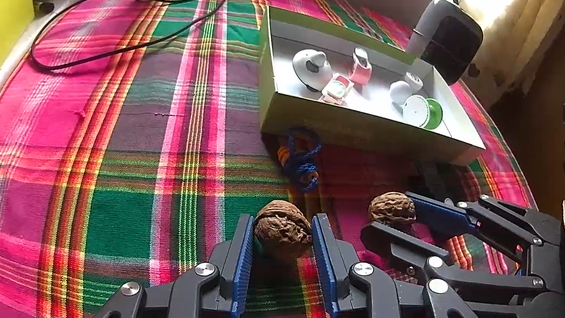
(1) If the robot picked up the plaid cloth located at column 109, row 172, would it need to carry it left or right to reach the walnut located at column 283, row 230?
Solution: Right.
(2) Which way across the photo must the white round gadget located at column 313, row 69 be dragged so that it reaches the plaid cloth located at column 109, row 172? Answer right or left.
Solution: Left.
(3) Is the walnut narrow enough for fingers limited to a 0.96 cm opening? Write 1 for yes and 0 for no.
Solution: 0
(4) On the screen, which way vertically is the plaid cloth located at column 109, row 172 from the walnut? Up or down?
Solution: Up.
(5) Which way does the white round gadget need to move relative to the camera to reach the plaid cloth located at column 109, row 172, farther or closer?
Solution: Closer.
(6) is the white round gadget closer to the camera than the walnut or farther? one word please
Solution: Farther.
